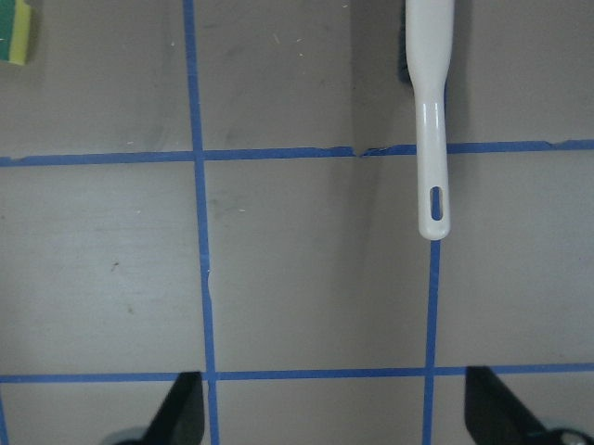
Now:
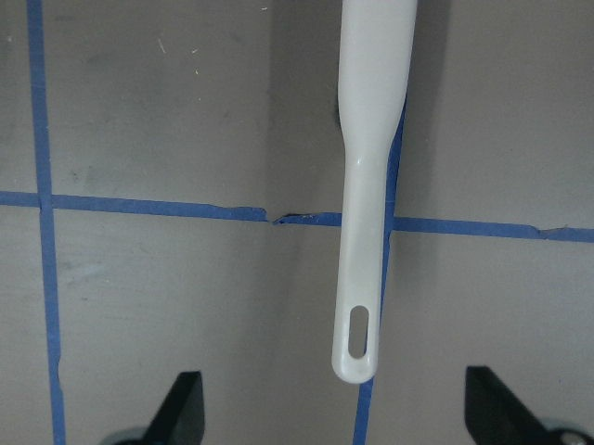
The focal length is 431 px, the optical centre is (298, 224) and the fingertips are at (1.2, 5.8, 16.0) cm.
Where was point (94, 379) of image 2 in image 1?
[234, 288]
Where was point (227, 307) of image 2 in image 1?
[329, 222]
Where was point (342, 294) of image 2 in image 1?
[422, 182]
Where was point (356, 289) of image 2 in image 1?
[433, 177]
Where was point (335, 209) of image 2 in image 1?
[402, 142]
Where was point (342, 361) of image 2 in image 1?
[426, 224]
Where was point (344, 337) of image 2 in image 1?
[427, 208]
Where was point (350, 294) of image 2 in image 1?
[428, 180]
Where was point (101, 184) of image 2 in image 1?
[237, 140]
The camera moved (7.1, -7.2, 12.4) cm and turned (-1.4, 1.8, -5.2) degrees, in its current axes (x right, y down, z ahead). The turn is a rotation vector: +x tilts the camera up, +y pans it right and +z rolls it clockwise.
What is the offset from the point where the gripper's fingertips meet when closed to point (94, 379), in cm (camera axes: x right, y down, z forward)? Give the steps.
Same point in image 1: (234, 288)
Lens distortion: small
Corrected for the turn = (234, 288) rotated by (1.4, -1.8, 5.2) degrees = (215, 271)
Parallax in x = 215 - 94 = 121 px
Pixels from centre = 215 - 298 = -83 px
Depth = (focal length * move right - pixels from centre * move ahead) / parallax = (431 * 7.1 - (-83) * 12.4) / 121 = (3060.1 - (-1029.2)) / 121 = 4089.3 / 121 = 33.8 cm
Right of the camera ≈ -16.1 cm
Down from the camera ≈ 12.3 cm
Offset = (right, down, depth) - fingertips = (-16.1, 12.3, 33.8) - (1.2, 5.8, 16.0) = (-17.3, 6.5, 17.8) cm
Would the fingertips close on that exact spot? no
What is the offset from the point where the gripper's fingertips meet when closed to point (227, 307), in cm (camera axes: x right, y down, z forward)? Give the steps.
Same point in image 1: (329, 222)
Lens distortion: small
Corrected for the turn = (329, 222) rotated by (1.4, -1.8, 5.2) degrees = (316, 214)
Parallax in y = 214 - 307 = -93 px
Pixels from centre = 214 - 224 = -10 px
Depth = (focal length * move down - pixels from centre * move ahead) / parallax = (431 * (-7.2) - (-10) * 12.4) / (-93) = (-3103.2 - (-124)) / (-93) = -2979.2 / (-93) = 32.0 cm
Right of the camera = (x - centre x) * depth / focal length = (227 - 298) * 32.0 / 431 = -5.3 cm
Down from the camera = (y - centre y) * depth / focal length = (307 - 224) * 32.0 / 431 = 6.2 cm
Offset = (right, down, depth) - fingertips = (-5.3, 6.2, 32.0) - (1.2, 5.8, 16.0) = (-6.5, 0.4, 16.0) cm
Would the fingertips close on that exact spot? no
